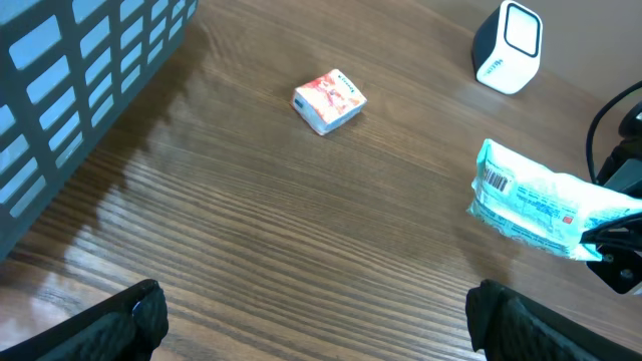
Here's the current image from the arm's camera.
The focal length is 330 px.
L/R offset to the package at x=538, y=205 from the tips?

Should be 168mm to the right.

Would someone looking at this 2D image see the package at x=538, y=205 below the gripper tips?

No.

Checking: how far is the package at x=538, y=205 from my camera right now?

About 249mm.

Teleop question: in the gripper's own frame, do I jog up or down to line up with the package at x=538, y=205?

Move down.

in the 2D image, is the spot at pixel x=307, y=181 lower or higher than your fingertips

The spot at pixel x=307, y=181 is higher in the 2D image.

